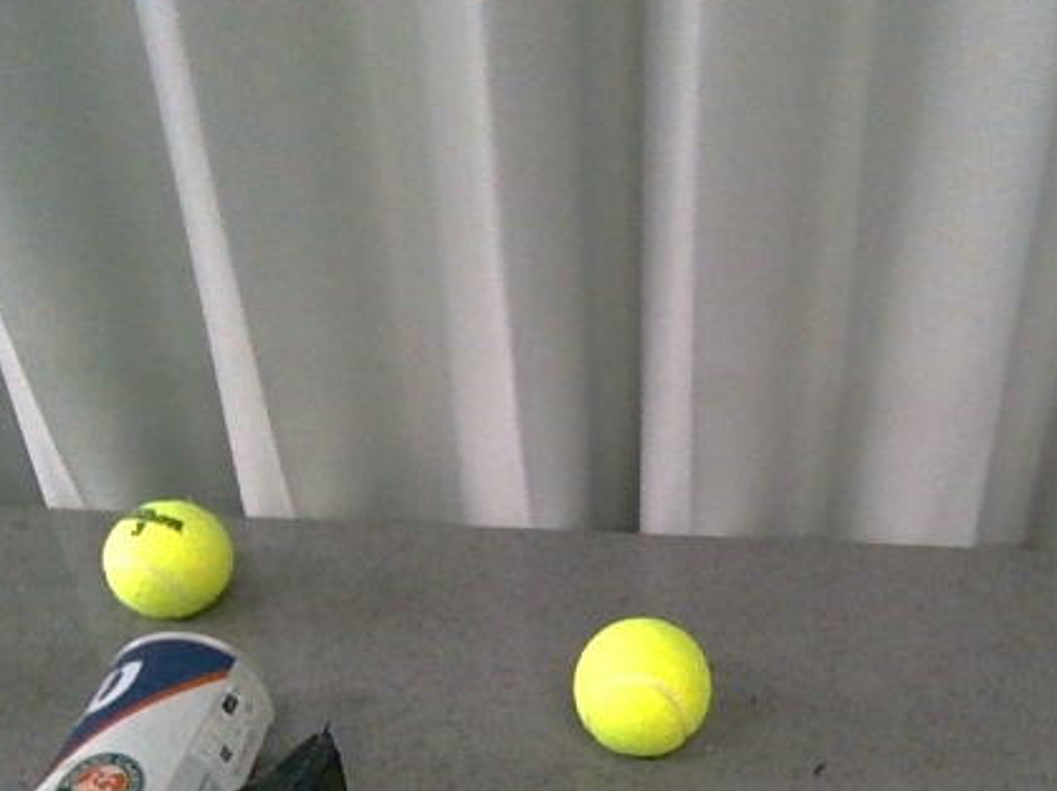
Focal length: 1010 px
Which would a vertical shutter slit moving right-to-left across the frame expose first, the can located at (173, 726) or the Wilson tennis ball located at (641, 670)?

the Wilson tennis ball

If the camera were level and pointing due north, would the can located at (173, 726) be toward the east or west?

west

